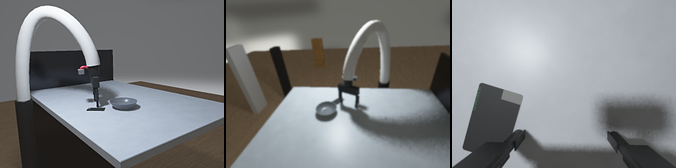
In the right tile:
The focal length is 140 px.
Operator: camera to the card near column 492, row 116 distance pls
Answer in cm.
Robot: 16.5 centimeters.
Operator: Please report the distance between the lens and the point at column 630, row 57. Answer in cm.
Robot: 15.9 centimeters.
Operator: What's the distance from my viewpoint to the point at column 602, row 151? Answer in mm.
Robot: 165 millimeters.
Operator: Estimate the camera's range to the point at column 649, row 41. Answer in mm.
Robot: 157 millimeters.
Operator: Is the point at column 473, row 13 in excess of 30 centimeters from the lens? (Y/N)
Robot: N.
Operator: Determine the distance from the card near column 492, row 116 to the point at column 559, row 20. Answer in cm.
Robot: 14.0 centimeters.
